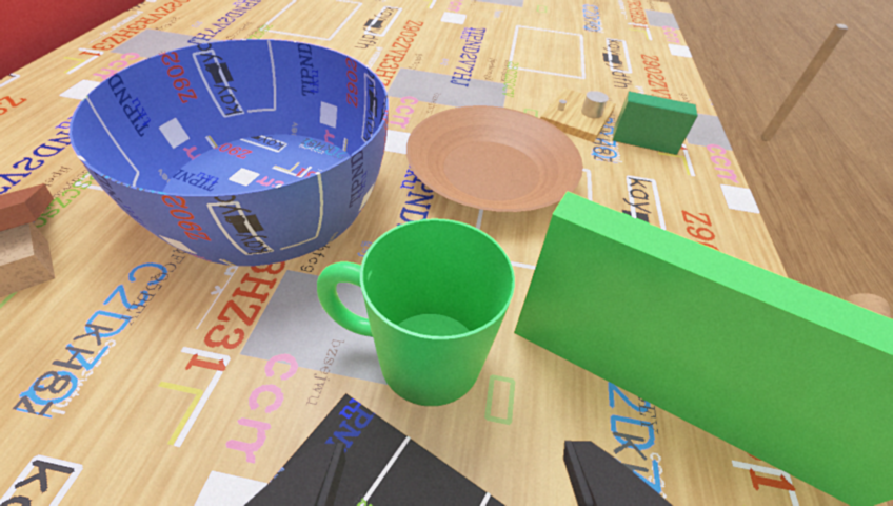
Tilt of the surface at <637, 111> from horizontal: 90°
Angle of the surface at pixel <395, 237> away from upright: 3°
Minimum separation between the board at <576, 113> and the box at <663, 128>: 0.010 meters
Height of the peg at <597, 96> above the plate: 0.018 meters
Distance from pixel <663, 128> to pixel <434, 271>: 0.288 meters
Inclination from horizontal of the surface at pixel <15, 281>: 90°
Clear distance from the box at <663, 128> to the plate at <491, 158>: 0.063 meters
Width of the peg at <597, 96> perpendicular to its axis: 0.021 meters
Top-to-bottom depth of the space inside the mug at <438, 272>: 0.076 meters
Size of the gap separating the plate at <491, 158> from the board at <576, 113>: 0.030 meters
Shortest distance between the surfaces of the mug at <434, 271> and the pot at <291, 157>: 0.049 meters
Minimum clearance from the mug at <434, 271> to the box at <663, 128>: 0.261 meters
